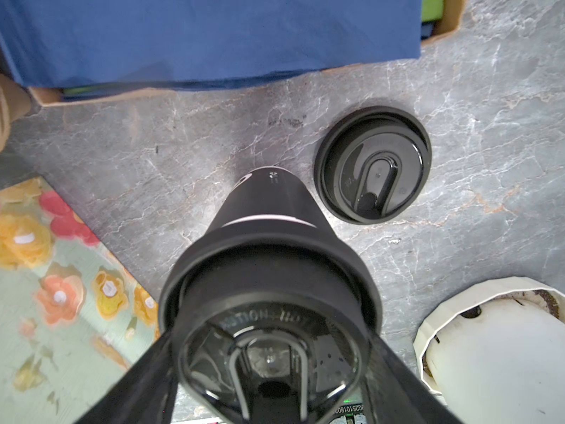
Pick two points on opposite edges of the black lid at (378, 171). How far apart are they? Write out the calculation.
Actual span: about 8.2 cm
Edge pixels: (337, 123), (408, 205)
Apparent span = sqrt((408 - 337)^2 + (205 - 123)^2) = 108 px
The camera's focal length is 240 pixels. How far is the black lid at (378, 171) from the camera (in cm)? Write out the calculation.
Depth = focal length * actual span / apparent span = 240 * 8.2 / 108 = 18.2 cm
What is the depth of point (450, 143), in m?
0.19
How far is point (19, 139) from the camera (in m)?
0.18
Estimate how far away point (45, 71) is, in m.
0.12
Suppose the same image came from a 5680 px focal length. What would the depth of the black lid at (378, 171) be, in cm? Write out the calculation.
Depth = focal length * actual span / apparent span = 5680 * 8.2 / 108 = 431.3 cm
